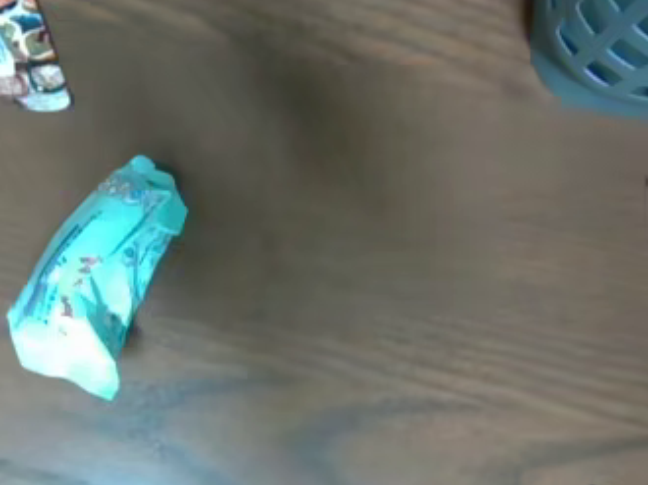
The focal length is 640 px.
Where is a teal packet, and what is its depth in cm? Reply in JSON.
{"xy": [71, 315], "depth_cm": 28.3}
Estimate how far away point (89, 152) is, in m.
0.349
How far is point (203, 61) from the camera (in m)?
0.362
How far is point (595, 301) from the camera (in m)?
0.361
